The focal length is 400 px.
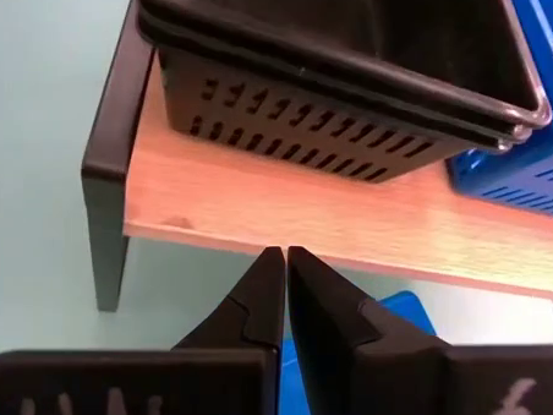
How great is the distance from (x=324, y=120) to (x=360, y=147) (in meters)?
0.02

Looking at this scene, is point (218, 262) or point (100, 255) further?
point (218, 262)

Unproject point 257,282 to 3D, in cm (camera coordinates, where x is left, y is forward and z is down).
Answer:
(0.4, 8.2, 1.5)

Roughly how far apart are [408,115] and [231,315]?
0.07 meters

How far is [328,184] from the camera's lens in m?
0.15

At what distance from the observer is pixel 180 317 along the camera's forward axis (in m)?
0.26

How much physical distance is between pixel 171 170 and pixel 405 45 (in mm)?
120

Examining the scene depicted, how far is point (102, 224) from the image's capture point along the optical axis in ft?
0.39

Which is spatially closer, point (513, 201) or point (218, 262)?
point (513, 201)

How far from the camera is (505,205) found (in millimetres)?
186

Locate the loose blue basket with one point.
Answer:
(404,312)

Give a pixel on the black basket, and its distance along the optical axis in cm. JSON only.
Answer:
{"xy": [343, 56], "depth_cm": 9.6}

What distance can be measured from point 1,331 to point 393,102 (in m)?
0.24

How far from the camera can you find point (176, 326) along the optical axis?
0.25 m

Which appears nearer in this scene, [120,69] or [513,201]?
[120,69]

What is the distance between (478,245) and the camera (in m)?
0.17

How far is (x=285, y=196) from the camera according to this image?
0.472ft

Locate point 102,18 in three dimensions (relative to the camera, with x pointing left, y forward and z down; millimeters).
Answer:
(151, 333, -163)

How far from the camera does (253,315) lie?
68 millimetres
